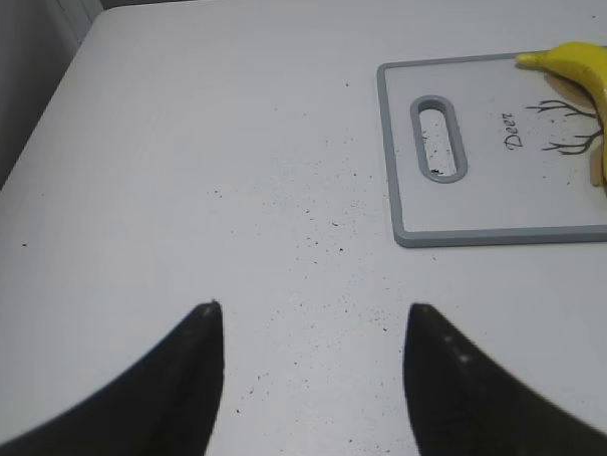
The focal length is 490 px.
Input: which is deeper point (75, 40) or point (122, 389)
Output: point (75, 40)
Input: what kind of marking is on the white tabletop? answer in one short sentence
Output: it's scattered with small dark specks.
Input: How far from the camera would you say the board seen at (503, 234) is in inches? Number only.
Output: 14.8
Input: Between point (271, 305) and point (540, 48), which is nearer the lens?
Output: point (271, 305)
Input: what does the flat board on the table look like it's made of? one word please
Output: plastic
Input: How do point (591, 262) and point (342, 164) compare, which is closer to the camera?
Output: point (591, 262)
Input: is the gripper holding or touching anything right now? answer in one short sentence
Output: no, there's nothing between the two dark fingers.
